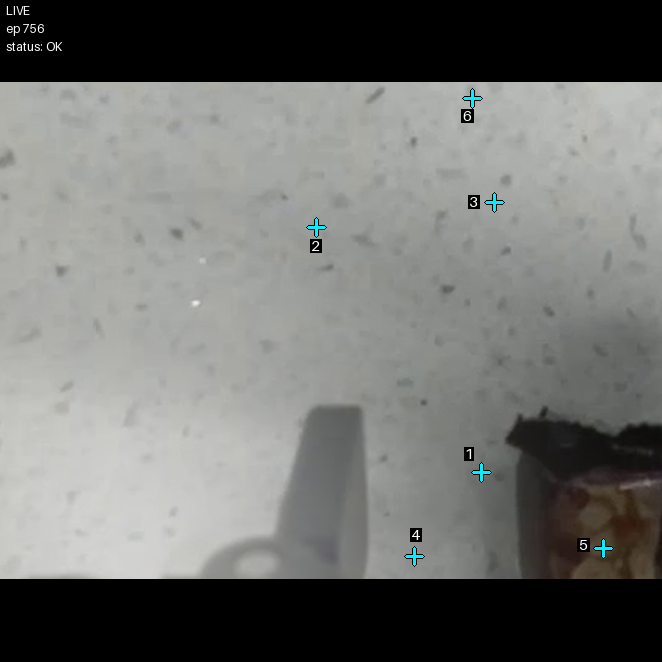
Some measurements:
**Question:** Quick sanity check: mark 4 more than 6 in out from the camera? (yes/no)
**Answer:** Yes.

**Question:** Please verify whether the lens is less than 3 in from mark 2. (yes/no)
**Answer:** No.

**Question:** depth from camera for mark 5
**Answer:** Approx. 8 in.

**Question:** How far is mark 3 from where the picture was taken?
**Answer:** Approx. 8 in.

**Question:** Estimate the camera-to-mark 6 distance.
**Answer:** Approx. 8 in.

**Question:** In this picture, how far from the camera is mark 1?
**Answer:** Approx. 9 in.

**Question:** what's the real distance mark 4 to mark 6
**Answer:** Approx. 4 in.

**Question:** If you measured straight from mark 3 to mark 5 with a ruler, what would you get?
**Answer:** Approx. 3 in.

